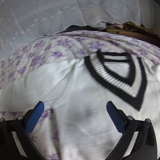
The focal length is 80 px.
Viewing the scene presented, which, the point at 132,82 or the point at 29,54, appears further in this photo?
the point at 29,54

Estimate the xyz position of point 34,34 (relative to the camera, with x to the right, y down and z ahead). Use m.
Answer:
(-0.351, -0.370, 0.440)

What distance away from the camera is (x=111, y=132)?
103 mm

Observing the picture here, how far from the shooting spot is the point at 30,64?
0.838 ft

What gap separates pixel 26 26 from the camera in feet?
1.189

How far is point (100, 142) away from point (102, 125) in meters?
0.032

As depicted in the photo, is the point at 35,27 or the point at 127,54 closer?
the point at 127,54

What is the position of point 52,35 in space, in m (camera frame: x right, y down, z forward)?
(-0.172, -0.283, 0.399)

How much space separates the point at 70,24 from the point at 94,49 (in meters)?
0.341

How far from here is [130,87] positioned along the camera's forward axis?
161 mm

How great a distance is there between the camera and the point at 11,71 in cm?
25.6

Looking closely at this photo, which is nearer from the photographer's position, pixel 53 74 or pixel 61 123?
pixel 61 123

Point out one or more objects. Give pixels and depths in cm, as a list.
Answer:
- white sweater (76, 92): 16.3 cm

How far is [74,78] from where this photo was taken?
7.55 inches

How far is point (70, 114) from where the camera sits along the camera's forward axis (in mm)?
133

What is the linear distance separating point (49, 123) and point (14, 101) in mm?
132

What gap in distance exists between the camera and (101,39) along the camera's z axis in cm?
31.3

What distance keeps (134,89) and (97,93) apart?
0.102 metres
